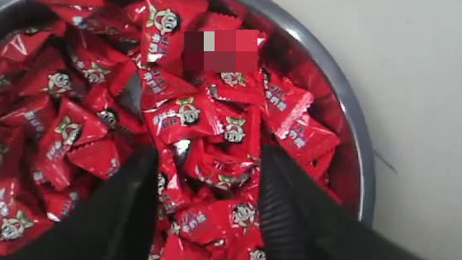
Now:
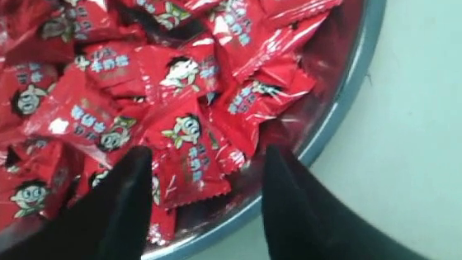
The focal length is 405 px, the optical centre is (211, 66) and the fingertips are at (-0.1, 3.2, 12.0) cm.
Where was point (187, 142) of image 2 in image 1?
out of view
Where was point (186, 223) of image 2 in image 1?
out of view
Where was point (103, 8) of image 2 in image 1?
[178, 189]
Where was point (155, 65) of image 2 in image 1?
[224, 215]
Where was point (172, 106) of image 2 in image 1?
[244, 243]
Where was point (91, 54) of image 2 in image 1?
[180, 220]
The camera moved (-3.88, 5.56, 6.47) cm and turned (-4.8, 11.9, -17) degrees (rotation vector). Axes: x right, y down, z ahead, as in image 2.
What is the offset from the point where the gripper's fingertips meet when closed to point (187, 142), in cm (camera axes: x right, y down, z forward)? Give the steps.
In image 1: out of view, so can't triangulate
Depth ≈ 15.1 cm
Right of the camera = (x - centre x) × depth / focal length = (187 - 211) × 15.1 / 405 = -0.9 cm
Down from the camera = (y - centre y) × depth / focal length = (142 - 66) × 15.1 / 405 = 2.8 cm
From the fingertips = (right, down, depth) - fingertips = (-0.9, 2.8, 15.1) - (-0.1, 3.2, 12.0) = (-0.8, -0.4, 3.1) cm
If I closed now, would that point be between the fingertips? no
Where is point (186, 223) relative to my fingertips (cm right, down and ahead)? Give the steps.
In image 1: out of view, so can't triangulate
Depth ≈ 16.4 cm
Right of the camera = (x - centre x) × depth / focal length = (186 - 211) × 16.4 / 405 = -1.0 cm
Down from the camera = (y - centre y) × depth / focal length = (223 - 66) × 16.4 / 405 = 6.4 cm
From the fingertips = (right, down, depth) - fingertips = (-1.0, 6.4, 16.4) - (-0.1, 3.2, 12.0) = (-0.9, 3.2, 4.4) cm
If I closed now, would that point be between the fingertips? no
